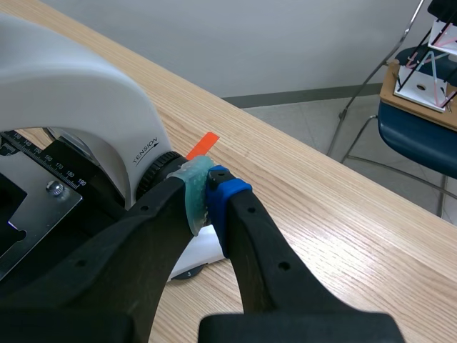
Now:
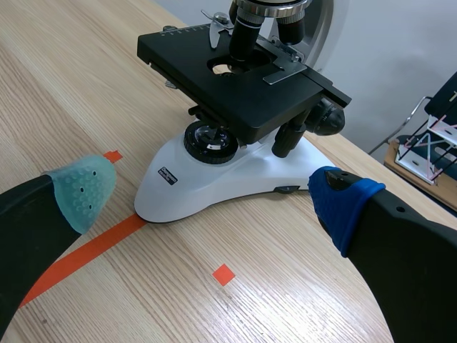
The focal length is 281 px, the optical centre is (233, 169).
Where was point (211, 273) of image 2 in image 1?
out of view
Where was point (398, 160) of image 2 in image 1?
[397, 91]
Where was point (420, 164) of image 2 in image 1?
[428, 88]
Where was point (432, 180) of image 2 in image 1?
[443, 107]
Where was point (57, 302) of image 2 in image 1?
out of view
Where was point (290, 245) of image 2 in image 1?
out of view
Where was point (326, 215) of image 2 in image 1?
on the gripper
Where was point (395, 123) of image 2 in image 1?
[396, 34]
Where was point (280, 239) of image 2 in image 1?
out of view
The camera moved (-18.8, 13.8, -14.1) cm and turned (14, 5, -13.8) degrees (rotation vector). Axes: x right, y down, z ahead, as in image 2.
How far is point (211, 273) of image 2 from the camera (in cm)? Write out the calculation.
Same point in image 1: out of view, so can't triangulate
Depth by eye ≈ 31.8 cm
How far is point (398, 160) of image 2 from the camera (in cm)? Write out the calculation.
Same point in image 1: (397, 91)
Lens distortion: small
With the camera's turn undone = (397, 91) rotated by (-14, -5, 13.8) degrees = (368, 198)
Parallax in y = 198 - 160 = 38 px
Pixels from centre = 198 - 169 = 29 px
Depth = (focal length * move down - pixels from centre * move ahead) / parallax = (281 * 13.8 - 29 * (-14.1)) / 38 = (3877.8 - (-408.9)) / 38 = 4286.7 / 38 = 112.8 cm
